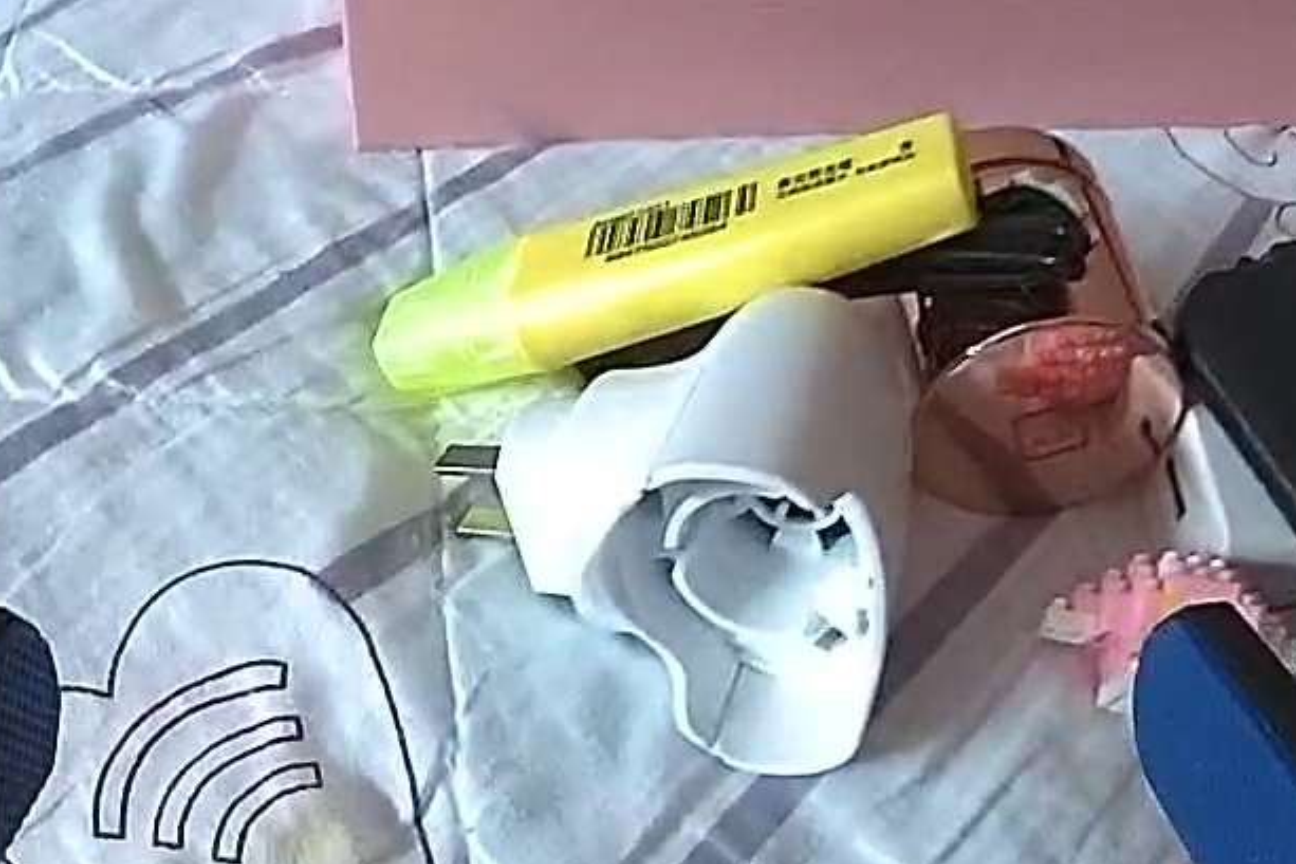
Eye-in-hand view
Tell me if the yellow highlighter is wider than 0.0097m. Yep
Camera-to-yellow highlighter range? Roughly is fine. 0.20m
